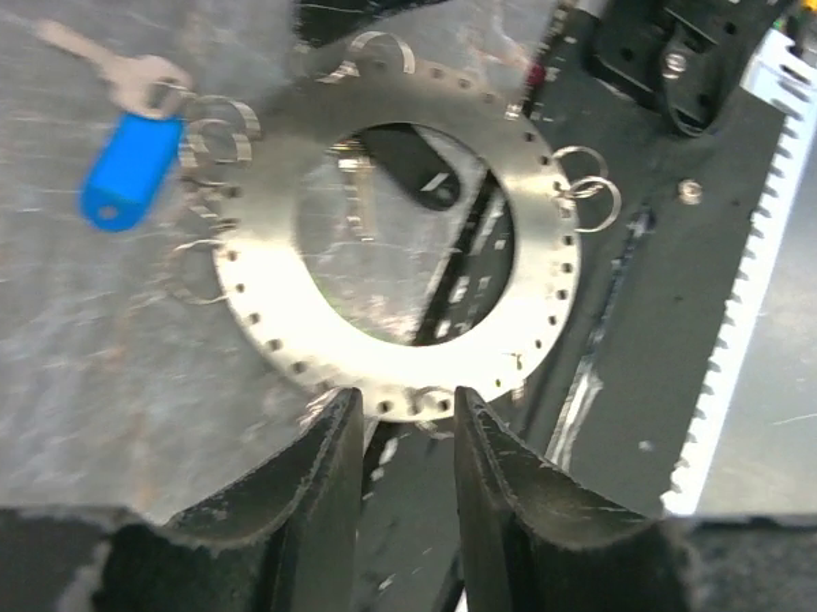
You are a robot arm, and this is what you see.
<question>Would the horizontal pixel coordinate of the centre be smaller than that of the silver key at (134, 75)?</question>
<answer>No</answer>
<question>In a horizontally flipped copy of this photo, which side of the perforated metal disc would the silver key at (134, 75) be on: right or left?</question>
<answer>Right</answer>
